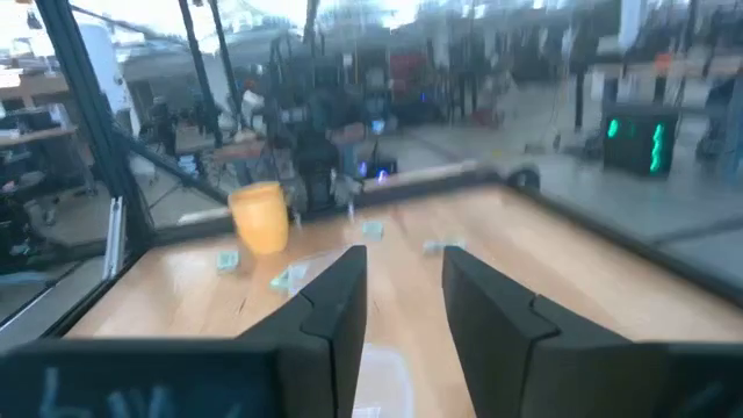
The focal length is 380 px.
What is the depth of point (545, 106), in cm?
426.0
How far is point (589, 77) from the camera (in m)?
3.86
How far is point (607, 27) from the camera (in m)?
3.63
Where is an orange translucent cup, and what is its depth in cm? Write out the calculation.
Location: (257, 201)
Endpoints: (252, 185), (269, 252)
Span in the image = √((269 - 252)² + (252 - 185)²) = 69 px
Actual span ≈ 11.4 cm
Distance from the camera = focal length × actual span / span in the image = 380 × 11.4 / 69 = 62.8 cm
